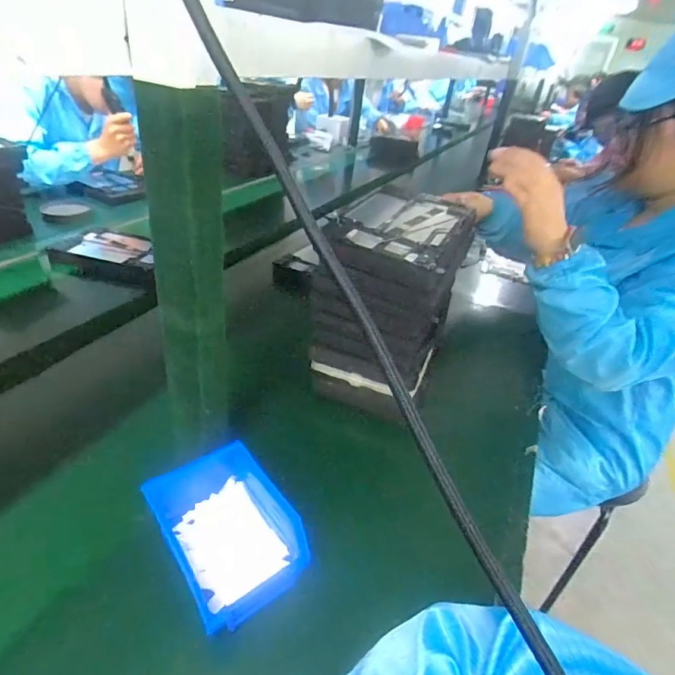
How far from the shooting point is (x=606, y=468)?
2.745ft

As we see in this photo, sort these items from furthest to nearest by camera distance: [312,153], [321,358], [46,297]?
[312,153] > [46,297] > [321,358]

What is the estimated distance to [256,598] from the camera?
1.313ft

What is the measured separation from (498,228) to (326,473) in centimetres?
68.3

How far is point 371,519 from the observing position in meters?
0.633

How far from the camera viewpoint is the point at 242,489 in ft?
1.598

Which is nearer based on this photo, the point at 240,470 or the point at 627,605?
the point at 240,470

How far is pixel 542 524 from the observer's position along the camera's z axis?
1.355m

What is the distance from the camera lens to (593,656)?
0.913 ft

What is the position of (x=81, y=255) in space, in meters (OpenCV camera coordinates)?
(-0.535, -0.171, 0.931)

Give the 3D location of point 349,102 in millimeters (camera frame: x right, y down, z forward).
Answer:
(63, -1274, 2412)

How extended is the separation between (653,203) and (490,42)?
1.066 metres

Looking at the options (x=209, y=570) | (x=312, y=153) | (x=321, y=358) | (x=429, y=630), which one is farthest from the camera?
(x=312, y=153)

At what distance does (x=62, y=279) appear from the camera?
1.067m

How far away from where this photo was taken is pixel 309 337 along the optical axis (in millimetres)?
632

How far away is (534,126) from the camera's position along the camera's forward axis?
2020mm

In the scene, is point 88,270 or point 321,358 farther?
point 88,270

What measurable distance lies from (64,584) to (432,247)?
0.518 meters

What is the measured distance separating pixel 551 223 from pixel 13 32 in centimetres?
132.8

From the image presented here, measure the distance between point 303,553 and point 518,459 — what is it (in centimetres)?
34.1

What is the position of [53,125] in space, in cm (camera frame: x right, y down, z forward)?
(-80.1, -59.8, 125.3)

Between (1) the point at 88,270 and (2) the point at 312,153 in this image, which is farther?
(2) the point at 312,153

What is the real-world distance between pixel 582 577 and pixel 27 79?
6.517 ft
